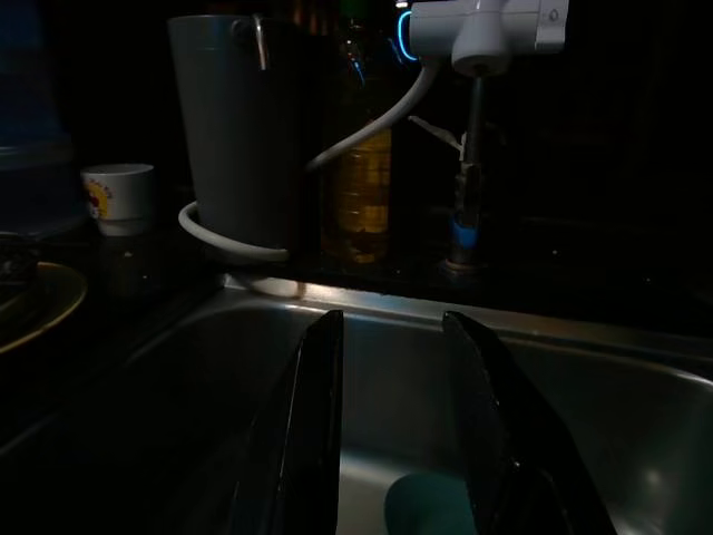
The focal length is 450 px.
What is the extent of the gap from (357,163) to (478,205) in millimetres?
128

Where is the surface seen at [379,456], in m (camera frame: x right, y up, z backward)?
(0.024, -0.204, -0.469)

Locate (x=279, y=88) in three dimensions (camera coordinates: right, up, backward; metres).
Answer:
(-0.073, 0.163, -0.424)

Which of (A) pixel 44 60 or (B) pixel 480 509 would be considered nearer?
(B) pixel 480 509

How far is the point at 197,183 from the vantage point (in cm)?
46.6

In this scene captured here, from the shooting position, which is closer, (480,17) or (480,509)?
(480,509)

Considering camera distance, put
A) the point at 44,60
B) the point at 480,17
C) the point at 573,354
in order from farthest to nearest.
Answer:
the point at 44,60, the point at 573,354, the point at 480,17

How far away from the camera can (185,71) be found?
0.409 m

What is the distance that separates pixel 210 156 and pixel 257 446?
413 mm

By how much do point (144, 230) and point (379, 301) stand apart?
332 mm

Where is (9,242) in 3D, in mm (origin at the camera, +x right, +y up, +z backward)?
(-269, 15, -348)

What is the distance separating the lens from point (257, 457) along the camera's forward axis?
0.066 meters

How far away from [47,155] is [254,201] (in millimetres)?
269

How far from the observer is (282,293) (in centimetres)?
46.4

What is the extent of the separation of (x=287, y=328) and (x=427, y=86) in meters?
0.257

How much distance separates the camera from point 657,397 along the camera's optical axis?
1.159ft

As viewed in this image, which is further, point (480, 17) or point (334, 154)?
point (334, 154)

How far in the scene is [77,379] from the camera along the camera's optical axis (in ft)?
1.065

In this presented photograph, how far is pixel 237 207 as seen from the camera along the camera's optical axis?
1.488 feet

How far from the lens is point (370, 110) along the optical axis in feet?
1.457

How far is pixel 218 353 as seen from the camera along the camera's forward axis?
438 mm

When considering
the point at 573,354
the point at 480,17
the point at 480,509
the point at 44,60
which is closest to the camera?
the point at 480,509

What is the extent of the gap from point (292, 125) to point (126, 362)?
264mm
